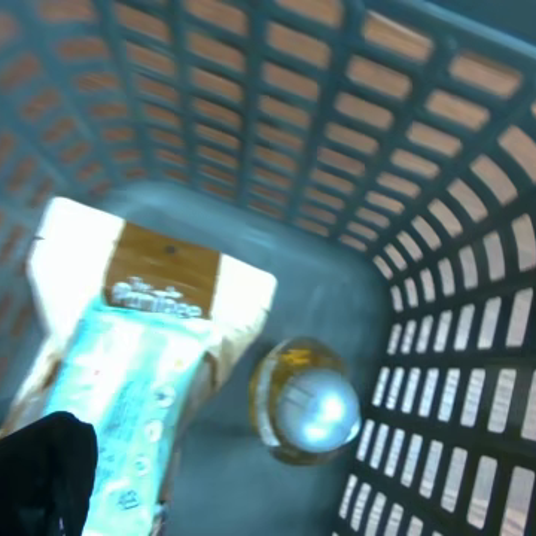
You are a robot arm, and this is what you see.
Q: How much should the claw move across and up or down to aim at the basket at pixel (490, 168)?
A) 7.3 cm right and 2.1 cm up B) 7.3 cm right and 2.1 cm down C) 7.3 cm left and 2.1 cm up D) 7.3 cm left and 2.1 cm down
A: A
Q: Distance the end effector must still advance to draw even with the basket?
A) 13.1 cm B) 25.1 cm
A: A
